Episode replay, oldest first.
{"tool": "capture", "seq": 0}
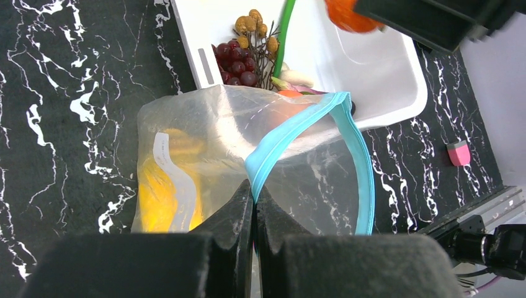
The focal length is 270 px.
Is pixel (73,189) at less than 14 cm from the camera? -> Nope.
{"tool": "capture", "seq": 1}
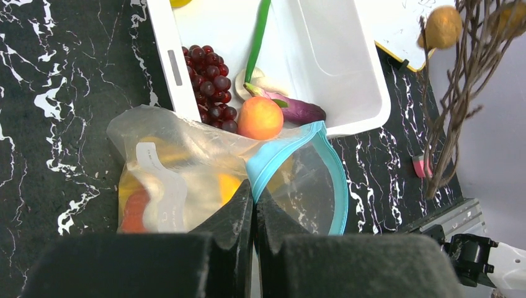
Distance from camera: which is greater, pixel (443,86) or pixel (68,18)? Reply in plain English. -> In this photo, of pixel (443,86) and pixel (68,18), the more distant one is pixel (443,86).
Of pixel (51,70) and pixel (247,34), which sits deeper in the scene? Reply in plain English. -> Of pixel (51,70) and pixel (247,34), the one with the larger depth is pixel (247,34).
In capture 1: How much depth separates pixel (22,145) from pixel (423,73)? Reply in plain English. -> The front-to-back separation from pixel (22,145) back to pixel (423,73) is 40.0 cm.
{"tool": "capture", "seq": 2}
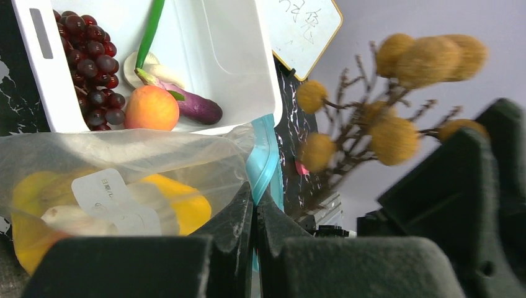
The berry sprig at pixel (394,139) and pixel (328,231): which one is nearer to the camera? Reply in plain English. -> Depth-wise, of the berry sprig at pixel (394,139) and pixel (328,231), the nearer is the berry sprig at pixel (394,139).
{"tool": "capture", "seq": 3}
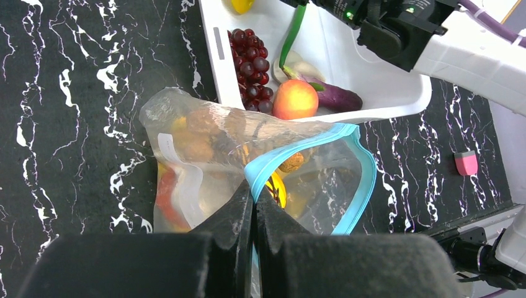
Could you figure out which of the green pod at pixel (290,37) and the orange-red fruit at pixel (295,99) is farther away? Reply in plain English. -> As for the green pod at pixel (290,37) and the orange-red fruit at pixel (295,99), the farther away is the green pod.
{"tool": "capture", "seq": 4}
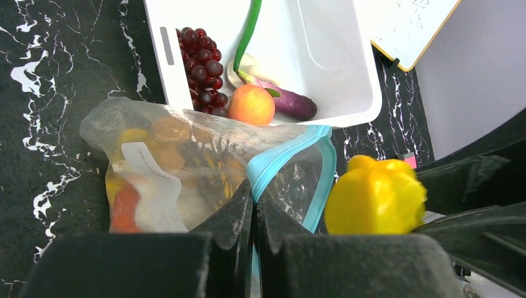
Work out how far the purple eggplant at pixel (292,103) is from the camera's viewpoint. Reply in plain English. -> The purple eggplant at pixel (292,103) is at a depth of 44.6 cm.
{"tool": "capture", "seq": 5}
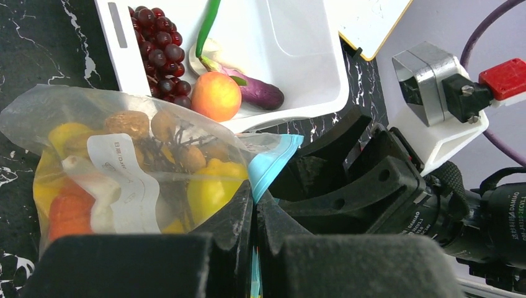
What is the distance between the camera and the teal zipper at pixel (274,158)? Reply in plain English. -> The teal zipper at pixel (274,158) is at a depth of 12.3 cm.
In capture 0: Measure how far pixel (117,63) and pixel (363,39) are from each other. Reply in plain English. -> The distance separating pixel (117,63) and pixel (363,39) is roughly 37.8 cm.
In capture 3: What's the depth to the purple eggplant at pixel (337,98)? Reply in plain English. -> The purple eggplant at pixel (337,98) lies at roughly 45.3 cm from the camera.
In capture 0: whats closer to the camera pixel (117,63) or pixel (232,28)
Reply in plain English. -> The nearer to the camera, of pixel (117,63) and pixel (232,28), is pixel (117,63).
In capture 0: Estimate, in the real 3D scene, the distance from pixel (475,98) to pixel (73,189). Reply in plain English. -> The straight-line distance between pixel (475,98) and pixel (73,189) is 87.4 cm.
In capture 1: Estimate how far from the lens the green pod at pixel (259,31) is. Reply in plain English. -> The green pod at pixel (259,31) has a depth from the camera of 47.5 cm.
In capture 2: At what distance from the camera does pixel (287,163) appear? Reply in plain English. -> Pixel (287,163) has a depth from the camera of 69.6 cm.
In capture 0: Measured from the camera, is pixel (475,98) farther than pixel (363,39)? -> Yep.
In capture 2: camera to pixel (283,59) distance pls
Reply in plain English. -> Seen from the camera, pixel (283,59) lies at a depth of 68.1 cm.
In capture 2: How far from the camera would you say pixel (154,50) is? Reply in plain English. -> The z-distance from the camera to pixel (154,50) is 42.8 cm.
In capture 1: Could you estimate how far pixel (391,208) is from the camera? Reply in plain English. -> The distance from the camera to pixel (391,208) is 58.0 cm.
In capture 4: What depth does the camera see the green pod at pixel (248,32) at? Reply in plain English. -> Judging by eye, the green pod at pixel (248,32) is 44.9 cm from the camera.
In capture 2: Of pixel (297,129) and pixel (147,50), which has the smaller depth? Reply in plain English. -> Looking at pixel (297,129) and pixel (147,50), what sits nearer the lens is pixel (147,50).
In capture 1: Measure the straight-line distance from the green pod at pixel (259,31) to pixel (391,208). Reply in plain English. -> From the green pod at pixel (259,31) to pixel (391,208) it is 45.7 cm.
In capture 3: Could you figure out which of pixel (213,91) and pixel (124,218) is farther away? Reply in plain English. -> Ranking pixel (213,91) and pixel (124,218) by depth, the farther comes out as pixel (213,91).
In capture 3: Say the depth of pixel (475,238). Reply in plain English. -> Pixel (475,238) appears at a camera distance of 58.3 cm.
